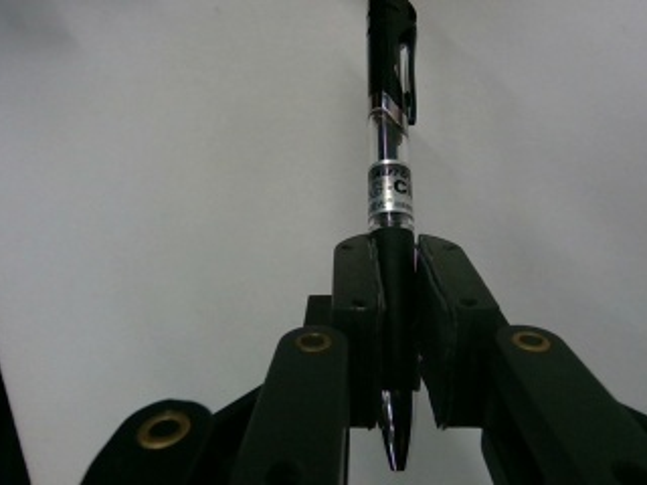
whether pixel column 286, row 229 is farther from the viewer than the pen at column 393, row 152
Answer in JSON.
Answer:
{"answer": true}
How far is pixel column 69, row 338 from where the picture was taken in inches? Answer in JSON.
Answer:
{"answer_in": 6.9}
So how far is pixel column 441, row 350 from the pen at column 393, row 152 in inches? Answer in JSON.
Answer:
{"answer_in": 2.0}
Please report how much more distance separates the camera from pixel column 120, row 376 than from pixel column 405, row 118. I need it in inches. Answer in JSON.
Answer:
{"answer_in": 2.0}
Which sits further from the lens, pixel column 229, row 29 or pixel column 441, row 350? Answer in JSON.
Answer:
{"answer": "pixel column 229, row 29"}
Is pixel column 168, row 285 at less than 5 inches from the camera? Answer in JSON.
Answer:
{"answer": false}
